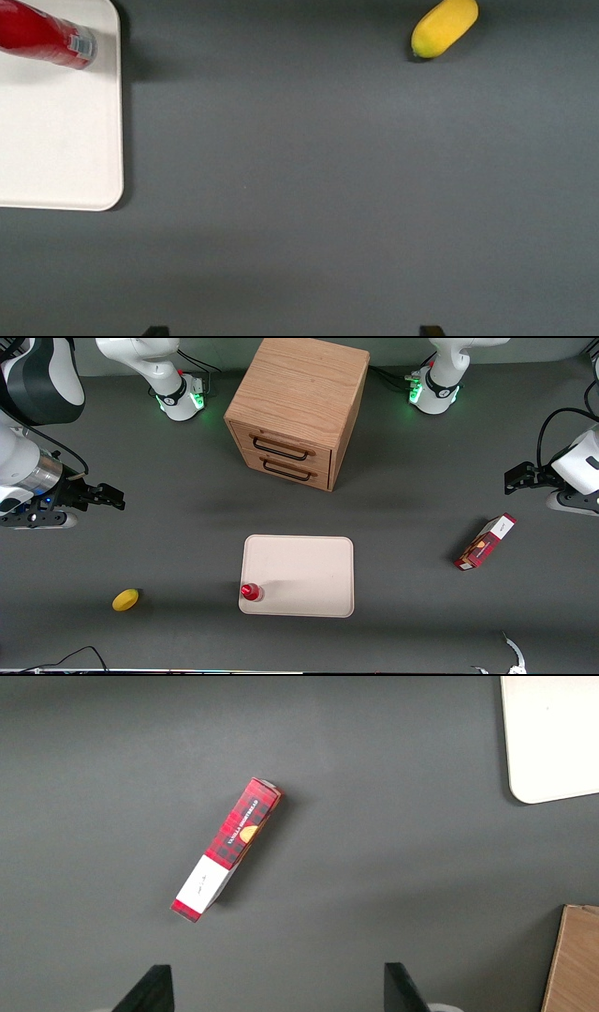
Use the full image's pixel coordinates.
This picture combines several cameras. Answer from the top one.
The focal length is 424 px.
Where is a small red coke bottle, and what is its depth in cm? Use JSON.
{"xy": [29, 32], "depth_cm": 39.0}
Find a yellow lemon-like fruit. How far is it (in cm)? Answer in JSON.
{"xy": [444, 24], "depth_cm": 46.1}
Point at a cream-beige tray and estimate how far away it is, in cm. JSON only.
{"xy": [37, 144], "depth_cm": 52.8}
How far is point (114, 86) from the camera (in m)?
0.516
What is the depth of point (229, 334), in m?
0.564
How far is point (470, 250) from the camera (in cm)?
54.4
